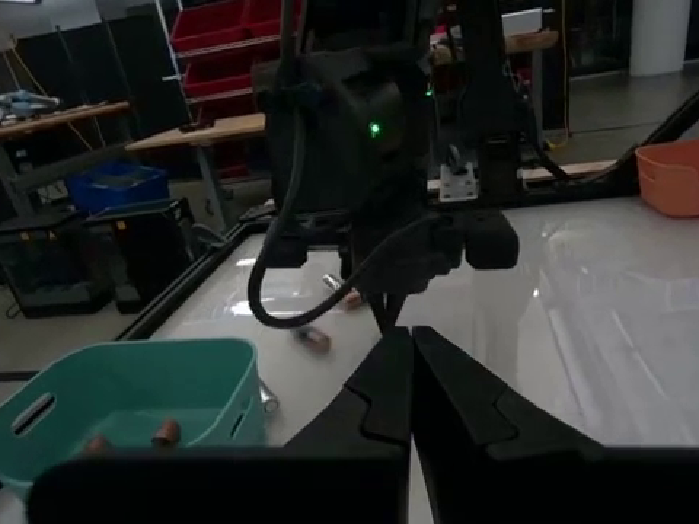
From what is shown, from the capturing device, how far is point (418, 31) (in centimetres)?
26.1

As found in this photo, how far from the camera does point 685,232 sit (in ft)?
1.535

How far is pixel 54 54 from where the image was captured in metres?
3.993

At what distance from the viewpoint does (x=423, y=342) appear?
9.4cm

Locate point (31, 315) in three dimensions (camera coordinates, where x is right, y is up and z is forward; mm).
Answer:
(-1809, -303, 2710)

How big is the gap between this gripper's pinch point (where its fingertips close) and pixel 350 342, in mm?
294

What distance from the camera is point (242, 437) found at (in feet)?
0.932

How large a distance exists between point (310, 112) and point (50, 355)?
2493 millimetres

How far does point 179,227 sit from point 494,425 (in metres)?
2.474

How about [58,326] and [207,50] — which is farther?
[207,50]

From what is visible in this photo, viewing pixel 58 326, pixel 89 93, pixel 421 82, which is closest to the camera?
pixel 421 82

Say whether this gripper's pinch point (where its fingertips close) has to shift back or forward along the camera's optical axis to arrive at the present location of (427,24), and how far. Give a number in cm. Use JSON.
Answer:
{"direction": "forward", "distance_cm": 15.4}

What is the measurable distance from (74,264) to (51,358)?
0.558 meters

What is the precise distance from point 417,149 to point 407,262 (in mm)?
76

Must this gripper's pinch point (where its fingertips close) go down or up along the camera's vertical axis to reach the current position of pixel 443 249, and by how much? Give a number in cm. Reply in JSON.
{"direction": "up", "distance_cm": 2.8}

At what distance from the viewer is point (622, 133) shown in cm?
337.9

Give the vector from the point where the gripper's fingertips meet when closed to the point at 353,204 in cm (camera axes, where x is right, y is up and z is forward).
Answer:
(-1.1, 5.1, 14.3)

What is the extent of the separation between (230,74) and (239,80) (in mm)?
147

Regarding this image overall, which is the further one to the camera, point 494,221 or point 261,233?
point 261,233

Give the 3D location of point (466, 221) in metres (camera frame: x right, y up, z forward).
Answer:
(0.089, 0.030, 0.355)

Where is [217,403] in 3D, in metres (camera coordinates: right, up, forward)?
(-0.094, -0.102, 0.339)

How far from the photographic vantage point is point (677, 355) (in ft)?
1.022

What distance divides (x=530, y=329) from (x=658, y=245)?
0.195m

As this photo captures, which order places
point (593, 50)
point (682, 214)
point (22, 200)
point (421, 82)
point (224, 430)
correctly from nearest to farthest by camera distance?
point (224, 430) → point (421, 82) → point (682, 214) → point (22, 200) → point (593, 50)

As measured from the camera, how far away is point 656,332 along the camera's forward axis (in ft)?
1.106

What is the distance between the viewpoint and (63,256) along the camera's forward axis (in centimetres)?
253.4
